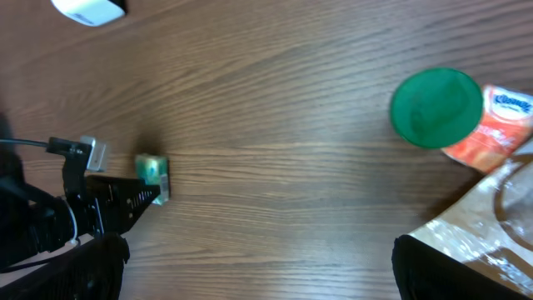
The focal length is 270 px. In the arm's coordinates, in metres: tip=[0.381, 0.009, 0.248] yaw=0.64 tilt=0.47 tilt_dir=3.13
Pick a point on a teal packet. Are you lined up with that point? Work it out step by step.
Teal packet: pixel (151, 163)
Where the gripper would land: (343, 148)
Offset right in the image ≈ -0.285 m
Offset up in the image ≈ -0.040 m
Image right, in the arm's axes = (cos(yaw), sin(yaw)) = (cos(0.64), sin(0.64)) = (0.802, 0.597)
Image up, in the arm's axes = (-sin(yaw), cos(yaw)) = (-0.597, 0.802)
Move = offset right · image right + offset up · image up = -0.285 · (0.802, 0.597) + (-0.040) · (-0.597, 0.802) = (-0.205, -0.202) m
New position = tip + move = (0.381, 0.009) + (-0.205, -0.202) = (0.176, -0.193) m
Distance to move = √((-0.205)² + (-0.202)²) = 0.288 m
Lined up (within 0.02 m)? 0.288 ≥ 0.02, so no
